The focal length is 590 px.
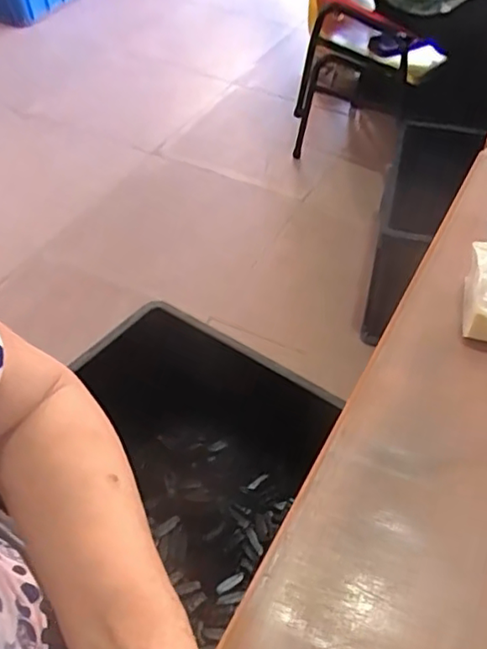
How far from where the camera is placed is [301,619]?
36.4cm

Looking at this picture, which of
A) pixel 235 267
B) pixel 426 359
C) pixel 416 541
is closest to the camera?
pixel 416 541

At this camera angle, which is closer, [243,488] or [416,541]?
[416,541]

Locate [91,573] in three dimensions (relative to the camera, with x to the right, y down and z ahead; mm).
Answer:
(-81, 134, 310)

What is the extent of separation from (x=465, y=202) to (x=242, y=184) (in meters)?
1.185

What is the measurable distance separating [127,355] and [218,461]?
275 mm

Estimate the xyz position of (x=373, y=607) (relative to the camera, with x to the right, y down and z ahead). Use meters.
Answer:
(0.087, 0.190, 0.368)

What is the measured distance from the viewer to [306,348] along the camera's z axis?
4.614 feet

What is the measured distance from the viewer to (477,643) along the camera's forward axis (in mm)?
351

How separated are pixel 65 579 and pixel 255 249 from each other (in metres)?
1.482

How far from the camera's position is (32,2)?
2.593 meters

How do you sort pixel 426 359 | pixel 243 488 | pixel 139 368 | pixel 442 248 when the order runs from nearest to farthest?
1. pixel 426 359
2. pixel 442 248
3. pixel 243 488
4. pixel 139 368

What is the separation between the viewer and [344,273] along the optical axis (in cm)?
156.7

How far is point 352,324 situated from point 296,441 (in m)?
0.468

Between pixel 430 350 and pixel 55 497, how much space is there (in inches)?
13.27

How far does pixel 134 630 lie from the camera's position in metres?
0.278

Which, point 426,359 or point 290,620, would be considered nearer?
point 290,620

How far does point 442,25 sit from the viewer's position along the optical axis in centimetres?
144.9

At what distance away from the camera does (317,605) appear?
0.370 metres

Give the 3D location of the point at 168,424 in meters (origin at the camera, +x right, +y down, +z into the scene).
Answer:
(-0.144, 0.202, 1.168)

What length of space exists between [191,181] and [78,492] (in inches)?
63.84

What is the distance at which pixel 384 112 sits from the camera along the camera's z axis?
206.1 cm

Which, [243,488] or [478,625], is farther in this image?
[243,488]
